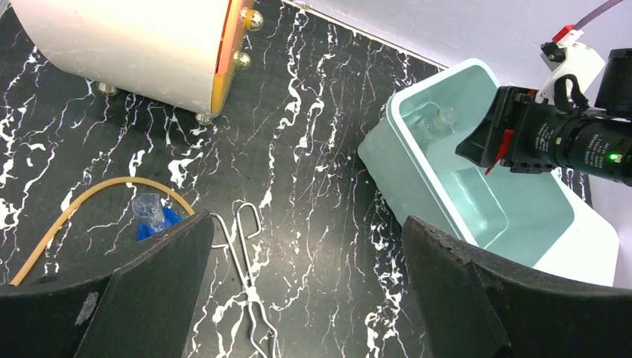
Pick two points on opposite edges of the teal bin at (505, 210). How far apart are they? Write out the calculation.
True size: about 28.8 cm
Opposite edges: (401, 90), (536, 264)
Size in pixels = sqrt((536 - 401)^2 + (264 - 90)^2) = 220 px
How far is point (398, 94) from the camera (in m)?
0.40
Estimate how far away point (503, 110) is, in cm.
38.3
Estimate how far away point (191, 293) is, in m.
0.12
